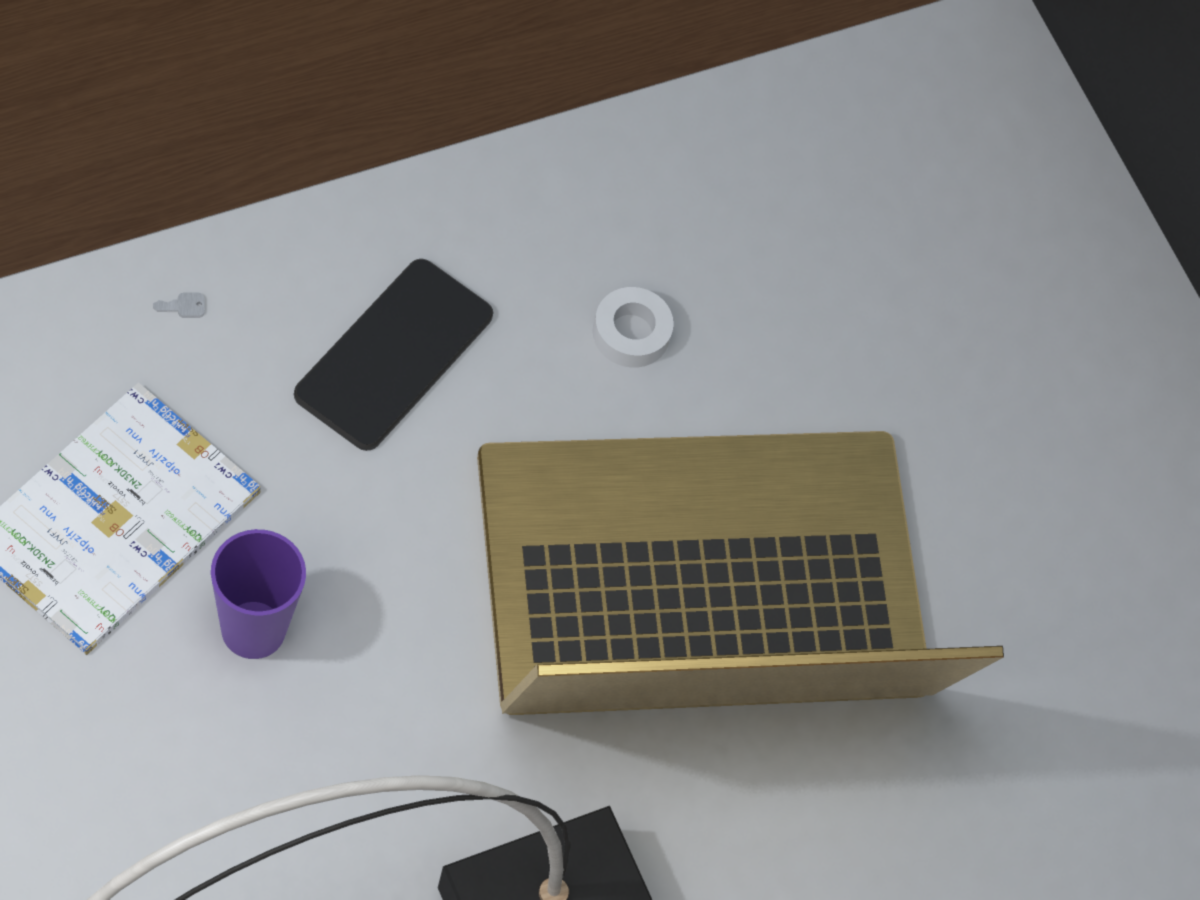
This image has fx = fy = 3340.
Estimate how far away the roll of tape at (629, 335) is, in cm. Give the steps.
Real size ≈ 6.2 cm
Edge pixels: (621, 365), (644, 289)
Size in pixels = √((644 - 621)² + (365 - 289)²) = 79 px
Depth = focal length × real size / size in pixels = 3340 × 6.2 / 79 = 262.1 cm
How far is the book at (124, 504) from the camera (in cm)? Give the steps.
Real size ≈ 17.9 cm
Edge pixels: (23, 599), (199, 434)
Size in pixels = √((199 - 23)² + (599 - 434)²) = 241 px
Depth = focal length × real size / size in pixels = 3340 × 17.9 / 241 = 248.1 cm
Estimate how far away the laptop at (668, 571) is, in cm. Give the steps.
Real size ≈ 31.3 cm
Edge pixels: (488, 579), (912, 561)
Size in pixels = √((912 - 488)² + (579 - 561)²) = 424 px
Depth = focal length × real size / size in pixels = 3340 × 31.3 / 424 = 246.6 cm
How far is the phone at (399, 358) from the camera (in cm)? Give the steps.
Real size ≈ 7.6 cm
Edge pixels: (357, 320), (430, 387)
Size in pixels = √((430 - 357)² + (387 - 320)²) = 99 px
Depth = focal length × real size / size in pixels = 3340 × 7.6 / 99 = 256.4 cm
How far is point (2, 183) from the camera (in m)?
3.290
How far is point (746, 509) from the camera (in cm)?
245.4
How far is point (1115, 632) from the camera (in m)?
2.460
